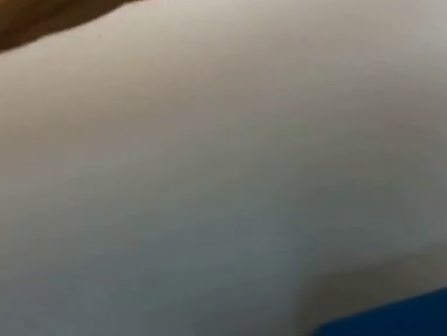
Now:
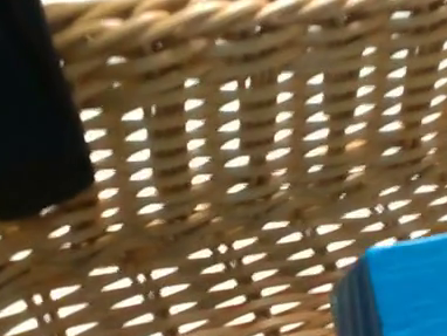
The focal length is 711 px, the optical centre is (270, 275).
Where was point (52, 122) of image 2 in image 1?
out of view
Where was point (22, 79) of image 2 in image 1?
out of view
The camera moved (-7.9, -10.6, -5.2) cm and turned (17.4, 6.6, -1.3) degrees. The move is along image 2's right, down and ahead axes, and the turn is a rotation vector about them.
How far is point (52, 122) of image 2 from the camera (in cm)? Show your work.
Match in image 1: out of view, so can't triangulate
Depth by eye ≈ 14.5 cm
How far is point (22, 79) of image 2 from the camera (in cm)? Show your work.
Match in image 1: out of view, so can't triangulate
Depth by eye ≈ 13.3 cm
